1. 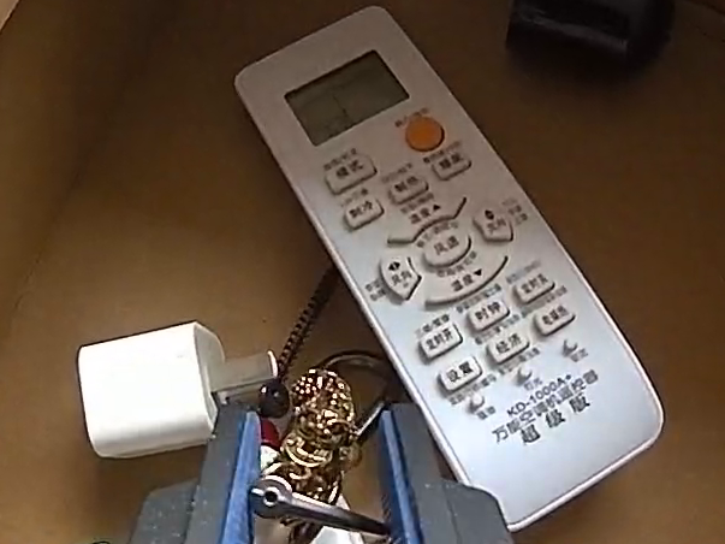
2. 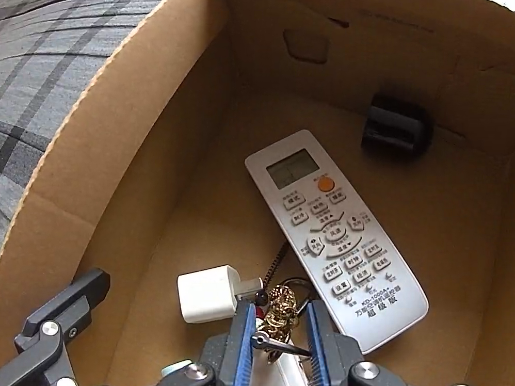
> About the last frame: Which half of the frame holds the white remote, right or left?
right
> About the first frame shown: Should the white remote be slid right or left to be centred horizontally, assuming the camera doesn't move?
left
